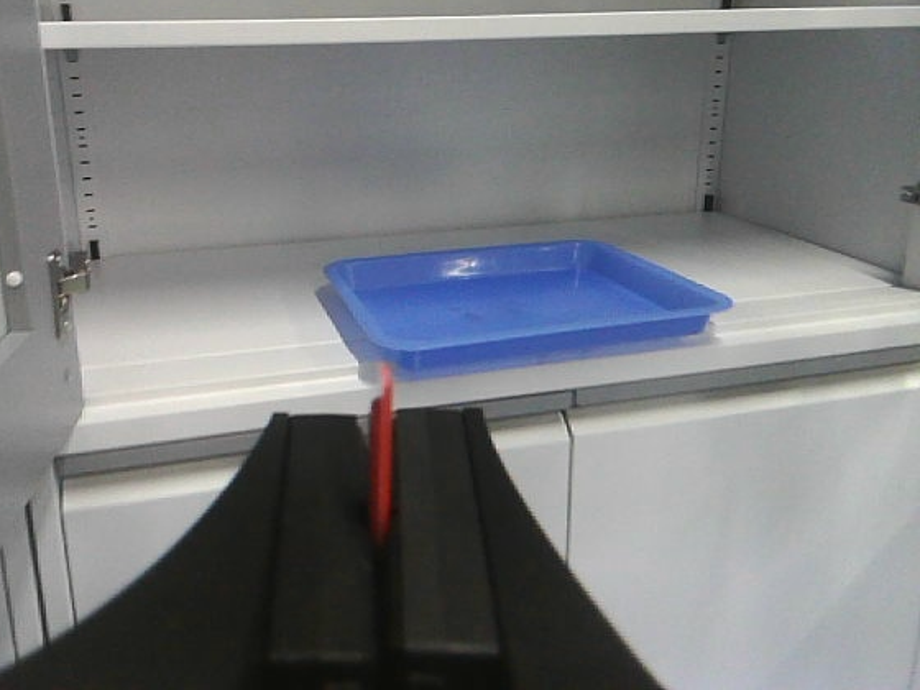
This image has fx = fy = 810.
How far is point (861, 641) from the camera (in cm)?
84.9
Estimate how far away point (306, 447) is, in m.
0.109
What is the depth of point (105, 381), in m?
0.659
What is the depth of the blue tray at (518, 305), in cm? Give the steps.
True span ≈ 33.4 cm
Endpoints: (356, 319), (711, 289)
Span in pixels = √((711 - 356)² + (319 - 289)²) = 356 px
Depth = focal length · true span / span in pixels = 810 · 33.4 / 356 = 76.0 cm
